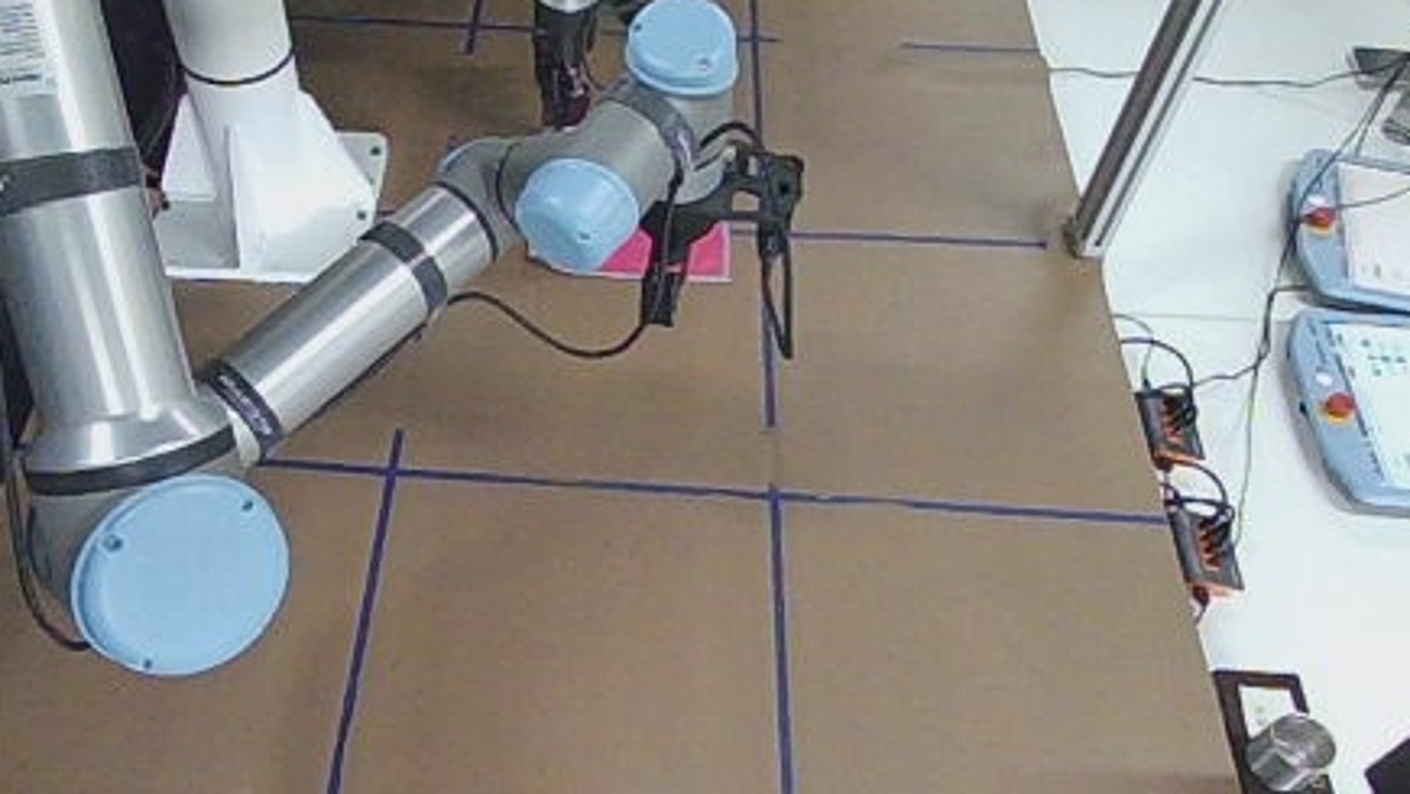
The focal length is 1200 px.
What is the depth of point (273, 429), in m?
0.828
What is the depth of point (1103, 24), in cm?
189.7
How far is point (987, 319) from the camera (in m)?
1.390
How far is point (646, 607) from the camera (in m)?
1.159
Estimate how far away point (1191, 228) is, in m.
1.626
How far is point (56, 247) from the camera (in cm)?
60.7
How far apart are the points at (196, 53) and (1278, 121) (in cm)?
154.2
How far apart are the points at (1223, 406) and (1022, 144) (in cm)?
42.4
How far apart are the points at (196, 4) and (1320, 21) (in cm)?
176.4
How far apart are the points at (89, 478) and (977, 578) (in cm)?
87.2
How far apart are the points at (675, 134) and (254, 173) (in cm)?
69.1
